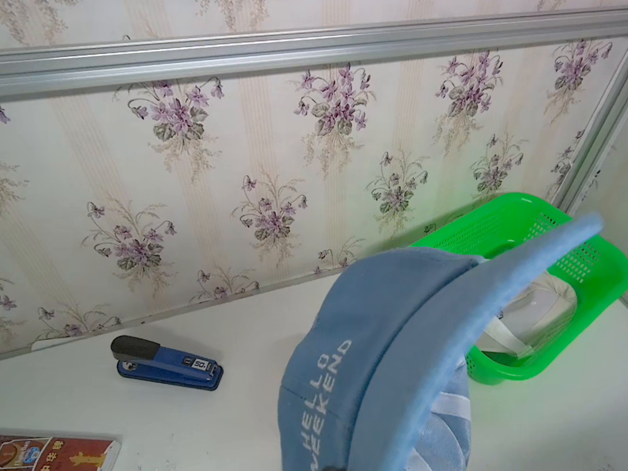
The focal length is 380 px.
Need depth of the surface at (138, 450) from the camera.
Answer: About 52 centimeters from the camera.
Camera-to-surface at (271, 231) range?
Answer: 68 centimeters, roughly.
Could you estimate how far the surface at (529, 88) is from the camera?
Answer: Looks like 65 centimeters.
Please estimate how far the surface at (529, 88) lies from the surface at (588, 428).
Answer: It's about 53 centimeters.
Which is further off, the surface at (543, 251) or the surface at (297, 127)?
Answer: The more distant is the surface at (297, 127).
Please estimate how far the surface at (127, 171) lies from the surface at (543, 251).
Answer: Around 57 centimeters.
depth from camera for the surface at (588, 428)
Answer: It's about 50 centimeters away.
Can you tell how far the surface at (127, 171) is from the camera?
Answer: 55 centimeters or so.
